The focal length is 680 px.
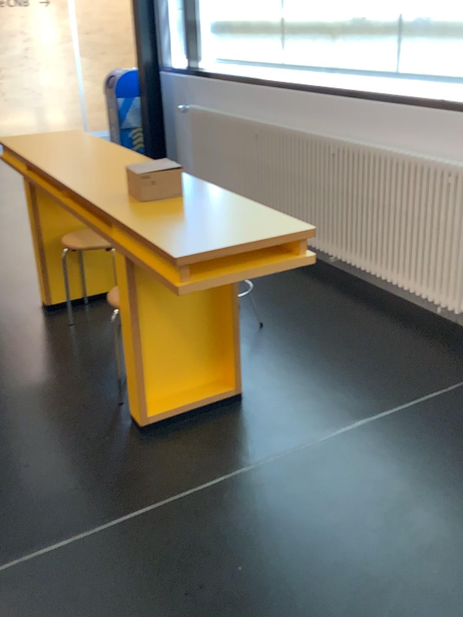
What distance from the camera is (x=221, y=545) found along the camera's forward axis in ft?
7.05

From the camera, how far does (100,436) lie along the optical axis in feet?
8.88

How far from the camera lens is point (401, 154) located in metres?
3.48

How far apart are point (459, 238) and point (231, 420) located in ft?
4.69

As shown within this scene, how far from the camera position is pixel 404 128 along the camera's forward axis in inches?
137

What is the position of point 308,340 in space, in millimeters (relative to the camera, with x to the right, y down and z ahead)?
(386, 158, 3394)

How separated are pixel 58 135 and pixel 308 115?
5.02 ft

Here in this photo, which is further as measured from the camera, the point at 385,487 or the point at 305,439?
the point at 305,439

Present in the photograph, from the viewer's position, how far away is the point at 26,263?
448 centimetres

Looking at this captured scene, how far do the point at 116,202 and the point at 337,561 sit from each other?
1471 mm

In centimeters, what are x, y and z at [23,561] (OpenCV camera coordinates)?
(-63, 76, 212)

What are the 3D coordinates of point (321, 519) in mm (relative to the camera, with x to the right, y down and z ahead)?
(292, 682, 2232)

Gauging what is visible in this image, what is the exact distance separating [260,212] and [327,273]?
6.37 feet

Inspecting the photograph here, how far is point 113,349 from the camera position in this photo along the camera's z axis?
337 cm

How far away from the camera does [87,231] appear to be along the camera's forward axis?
12.2 feet

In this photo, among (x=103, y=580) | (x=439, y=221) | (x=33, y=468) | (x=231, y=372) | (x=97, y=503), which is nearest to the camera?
(x=103, y=580)

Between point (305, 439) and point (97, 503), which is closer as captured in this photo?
point (97, 503)

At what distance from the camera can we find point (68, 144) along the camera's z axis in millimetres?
3627

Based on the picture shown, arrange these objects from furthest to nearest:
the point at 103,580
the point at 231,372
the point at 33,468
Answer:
the point at 231,372 > the point at 33,468 > the point at 103,580

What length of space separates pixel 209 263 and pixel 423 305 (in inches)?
76.0

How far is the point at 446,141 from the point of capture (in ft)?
10.7

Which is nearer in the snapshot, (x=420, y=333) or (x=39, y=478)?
(x=39, y=478)

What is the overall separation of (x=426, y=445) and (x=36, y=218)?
2.40 meters
